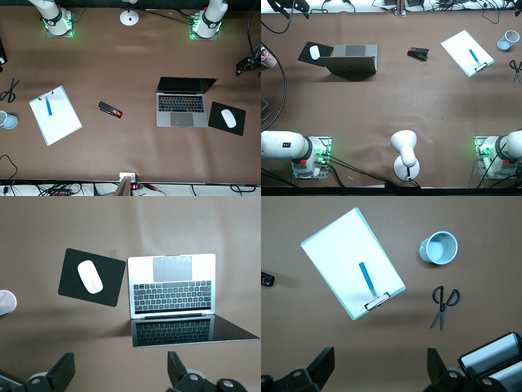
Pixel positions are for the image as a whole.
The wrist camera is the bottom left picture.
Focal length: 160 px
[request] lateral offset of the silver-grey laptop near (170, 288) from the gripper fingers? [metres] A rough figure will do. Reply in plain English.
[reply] Roughly 0.15 metres right for the silver-grey laptop near (170, 288).
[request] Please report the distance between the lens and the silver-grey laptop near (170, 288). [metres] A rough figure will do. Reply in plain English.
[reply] Roughly 0.55 metres from the viewpoint.
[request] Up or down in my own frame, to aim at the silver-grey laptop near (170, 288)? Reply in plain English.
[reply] Camera frame says up.
